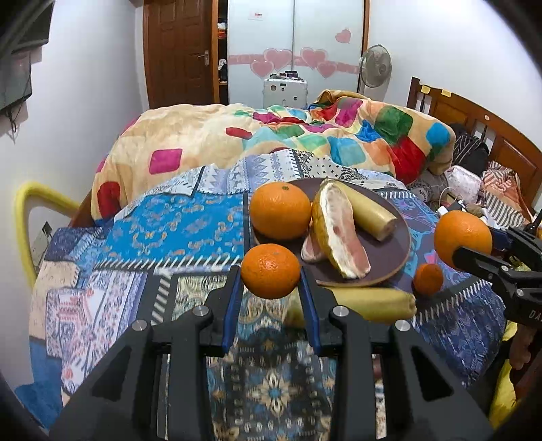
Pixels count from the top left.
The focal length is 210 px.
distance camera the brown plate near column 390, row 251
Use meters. 0.208
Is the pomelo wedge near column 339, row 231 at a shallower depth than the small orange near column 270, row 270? Nope
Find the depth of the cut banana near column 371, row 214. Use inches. 8.8
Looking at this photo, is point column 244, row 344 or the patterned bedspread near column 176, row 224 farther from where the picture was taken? patterned bedspread near column 176, row 224
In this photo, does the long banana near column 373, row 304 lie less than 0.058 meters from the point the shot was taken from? Nope
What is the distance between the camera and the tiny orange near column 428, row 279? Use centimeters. 16.3
